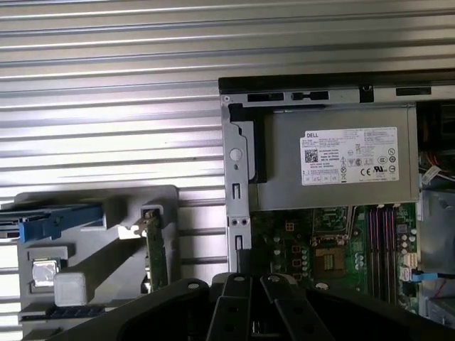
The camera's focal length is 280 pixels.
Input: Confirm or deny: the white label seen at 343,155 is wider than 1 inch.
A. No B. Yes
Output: B. Yes
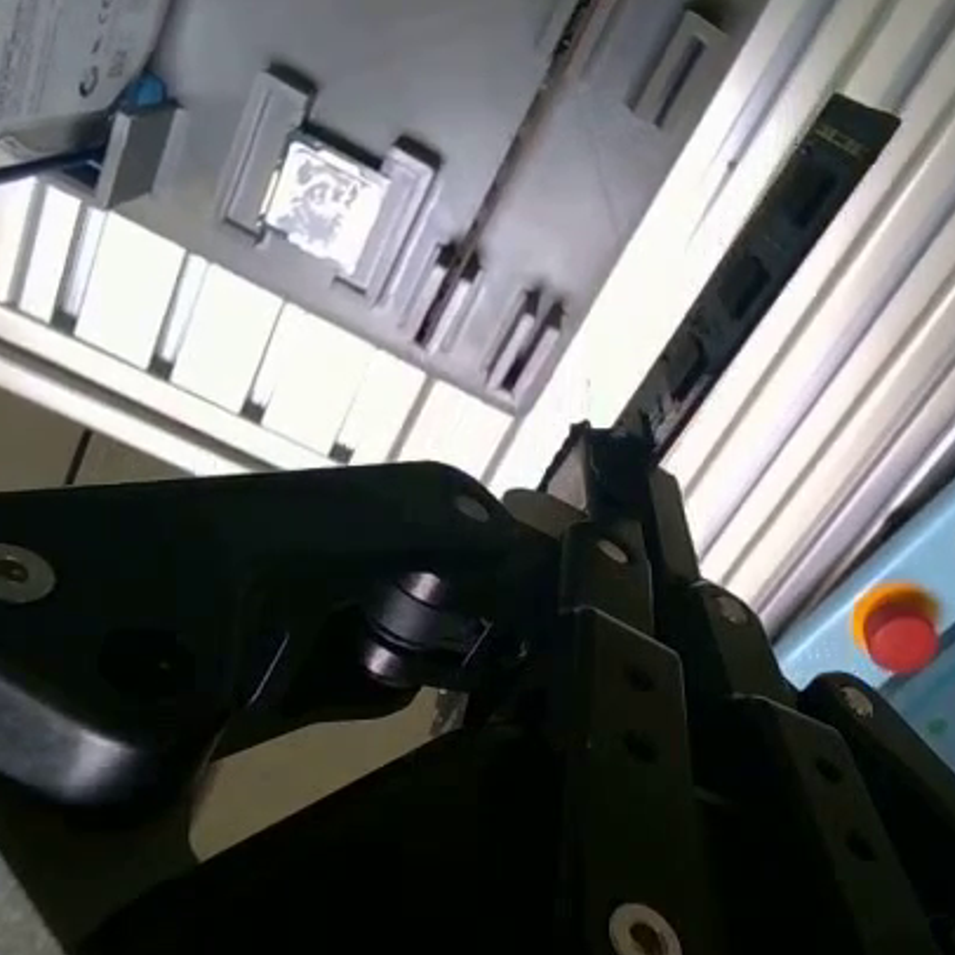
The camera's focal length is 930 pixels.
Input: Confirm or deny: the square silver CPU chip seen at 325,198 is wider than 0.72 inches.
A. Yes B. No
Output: A. Yes
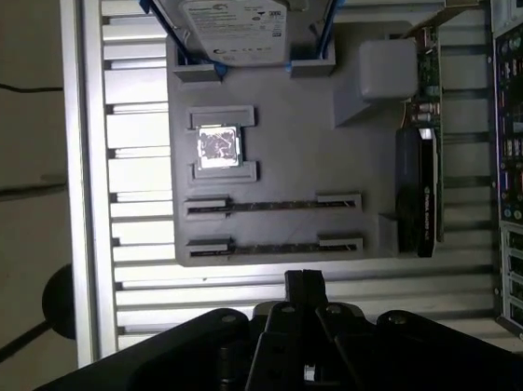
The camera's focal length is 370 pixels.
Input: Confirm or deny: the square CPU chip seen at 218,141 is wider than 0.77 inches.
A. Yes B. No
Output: A. Yes
